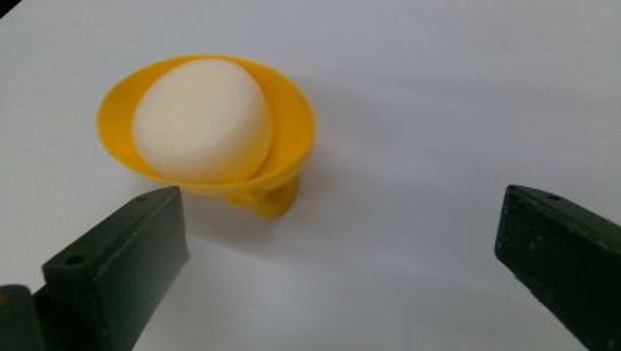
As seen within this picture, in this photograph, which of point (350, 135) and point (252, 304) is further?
point (350, 135)

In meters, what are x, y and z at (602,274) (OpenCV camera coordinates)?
(0.056, 0.019, 0.060)

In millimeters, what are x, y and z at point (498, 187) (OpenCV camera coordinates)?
(98, 7, 164)

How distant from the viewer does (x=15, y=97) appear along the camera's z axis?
0.29 meters

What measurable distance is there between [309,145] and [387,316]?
0.292 feet

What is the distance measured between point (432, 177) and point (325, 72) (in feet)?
0.34

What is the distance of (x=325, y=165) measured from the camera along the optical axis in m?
0.19

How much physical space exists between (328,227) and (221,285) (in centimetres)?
6.7

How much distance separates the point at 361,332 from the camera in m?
0.15

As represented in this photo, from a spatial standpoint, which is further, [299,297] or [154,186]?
[154,186]

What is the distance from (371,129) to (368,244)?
0.235 ft

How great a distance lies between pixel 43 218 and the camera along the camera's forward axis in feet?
0.73

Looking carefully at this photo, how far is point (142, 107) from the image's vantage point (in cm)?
15.8

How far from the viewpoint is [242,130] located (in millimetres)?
144

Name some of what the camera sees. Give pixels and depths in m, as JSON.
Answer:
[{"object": "cup", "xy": [293, 138], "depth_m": 0.157}, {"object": "ball", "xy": [201, 122], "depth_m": 0.145}]

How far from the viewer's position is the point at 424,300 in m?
0.15

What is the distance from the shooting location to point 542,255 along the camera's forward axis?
72mm

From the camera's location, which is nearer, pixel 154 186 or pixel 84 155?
pixel 154 186
